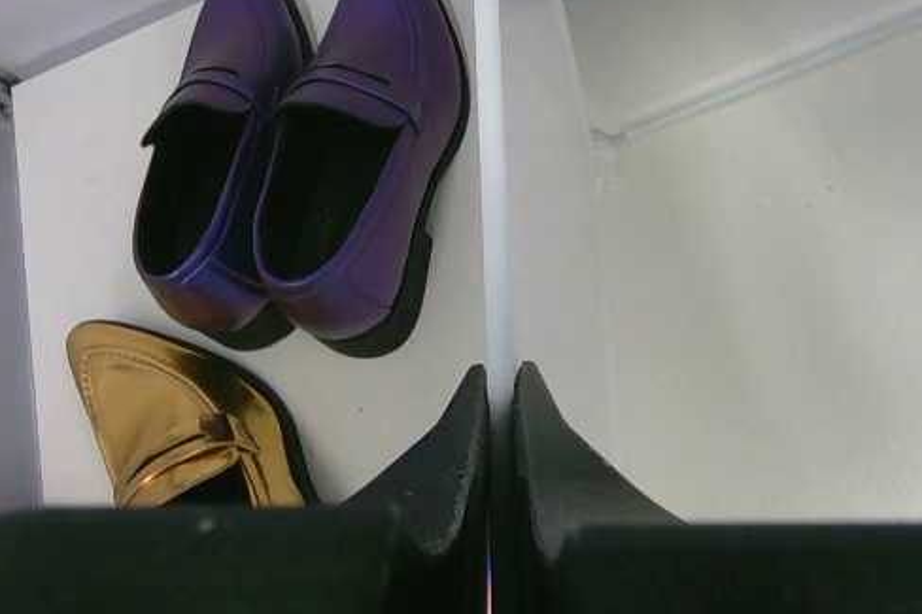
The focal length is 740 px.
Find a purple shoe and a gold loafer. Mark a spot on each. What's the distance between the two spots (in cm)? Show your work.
Purple shoe: pixel (210, 133), depth ≈ 45.8 cm
Gold loafer: pixel (189, 429), depth ≈ 42.3 cm
Gap in the image plane ≈ 17.7 cm
Depth gap = 45.8 - 42.3 = 3.5 cm
Straight-line distance = √(gap in the image plane² + depth gap²) = √(17.7² + 3.5²) = 18.0 cm
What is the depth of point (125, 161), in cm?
57.4
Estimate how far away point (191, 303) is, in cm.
43.0
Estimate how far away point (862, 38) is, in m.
0.467
